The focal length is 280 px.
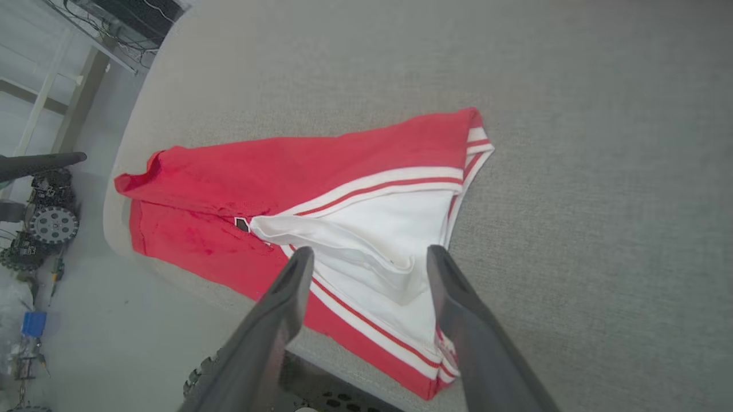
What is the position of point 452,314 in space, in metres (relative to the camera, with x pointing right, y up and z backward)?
(0.026, -0.025, -0.082)

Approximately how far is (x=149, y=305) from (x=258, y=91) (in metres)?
1.076

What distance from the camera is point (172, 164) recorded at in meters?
0.355

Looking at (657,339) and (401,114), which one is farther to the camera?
(401,114)

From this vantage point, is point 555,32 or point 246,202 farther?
point 246,202

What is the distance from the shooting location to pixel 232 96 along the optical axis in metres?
0.357

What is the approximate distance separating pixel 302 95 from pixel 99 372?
1506 millimetres

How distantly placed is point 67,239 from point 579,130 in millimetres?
2112

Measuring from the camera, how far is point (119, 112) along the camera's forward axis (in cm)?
153.3

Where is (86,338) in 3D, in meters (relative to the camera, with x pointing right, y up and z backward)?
(-1.253, -0.490, -1.213)

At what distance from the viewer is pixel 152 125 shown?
45.9 centimetres

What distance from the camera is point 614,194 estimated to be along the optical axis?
14.5 centimetres

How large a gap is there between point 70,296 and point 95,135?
0.958 m

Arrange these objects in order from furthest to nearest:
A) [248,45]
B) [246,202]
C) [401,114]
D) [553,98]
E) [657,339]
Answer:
1. [248,45]
2. [246,202]
3. [401,114]
4. [553,98]
5. [657,339]

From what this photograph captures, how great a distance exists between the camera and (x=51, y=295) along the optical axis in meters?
1.492

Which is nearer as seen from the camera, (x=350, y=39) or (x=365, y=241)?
(x=365, y=241)

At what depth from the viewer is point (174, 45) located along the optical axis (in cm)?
49.7

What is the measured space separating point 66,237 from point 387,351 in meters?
1.992

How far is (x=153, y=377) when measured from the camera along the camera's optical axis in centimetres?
95.0

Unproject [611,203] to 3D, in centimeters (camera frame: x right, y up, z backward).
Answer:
(13.0, 1.4, -14.5)

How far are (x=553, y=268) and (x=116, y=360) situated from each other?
59.02 inches

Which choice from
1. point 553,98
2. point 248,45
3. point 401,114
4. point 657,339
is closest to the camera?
point 657,339

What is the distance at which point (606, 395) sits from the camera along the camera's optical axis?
5.20 inches
